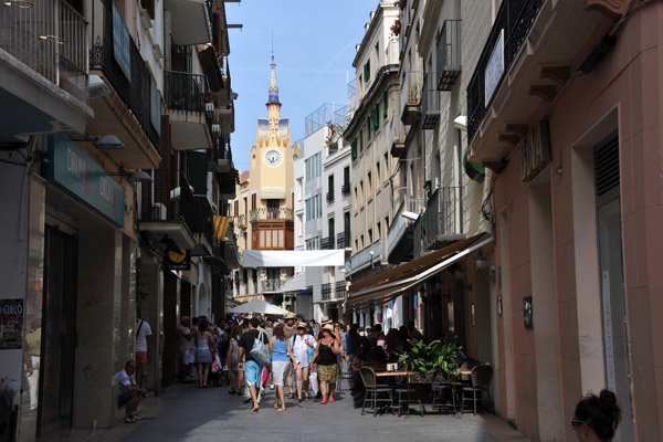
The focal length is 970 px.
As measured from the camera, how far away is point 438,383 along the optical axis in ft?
53.8

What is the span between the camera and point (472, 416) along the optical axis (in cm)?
1641

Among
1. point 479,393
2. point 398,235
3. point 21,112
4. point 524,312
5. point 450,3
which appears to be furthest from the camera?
point 398,235

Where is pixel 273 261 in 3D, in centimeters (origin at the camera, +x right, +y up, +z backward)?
(-225, -157, -3753)

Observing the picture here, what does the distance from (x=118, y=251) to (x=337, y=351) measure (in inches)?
249

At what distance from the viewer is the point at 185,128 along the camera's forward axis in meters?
23.0

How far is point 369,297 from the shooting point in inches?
770

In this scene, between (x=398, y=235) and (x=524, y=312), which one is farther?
(x=398, y=235)

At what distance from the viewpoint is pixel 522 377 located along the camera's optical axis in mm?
13664

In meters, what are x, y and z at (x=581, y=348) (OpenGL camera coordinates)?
(2.56, -1.30, -9.88)

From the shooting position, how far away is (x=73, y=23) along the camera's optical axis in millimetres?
10414

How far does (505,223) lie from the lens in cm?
1536

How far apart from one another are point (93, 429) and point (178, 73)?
10.3 metres

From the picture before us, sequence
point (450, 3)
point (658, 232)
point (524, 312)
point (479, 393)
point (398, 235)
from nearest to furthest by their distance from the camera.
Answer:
1. point (658, 232)
2. point (524, 312)
3. point (479, 393)
4. point (450, 3)
5. point (398, 235)

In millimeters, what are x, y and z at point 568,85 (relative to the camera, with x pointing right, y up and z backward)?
(2488, 1421, -10141)

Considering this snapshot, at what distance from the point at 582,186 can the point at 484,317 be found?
9.24 meters

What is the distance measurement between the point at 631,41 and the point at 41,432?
949 cm

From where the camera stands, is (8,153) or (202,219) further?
(202,219)

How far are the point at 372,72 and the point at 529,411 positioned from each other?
1309 inches

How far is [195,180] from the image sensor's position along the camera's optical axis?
28375 millimetres

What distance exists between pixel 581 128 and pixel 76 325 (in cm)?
847

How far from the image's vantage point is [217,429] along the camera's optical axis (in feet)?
48.3

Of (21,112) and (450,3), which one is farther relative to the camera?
(450,3)
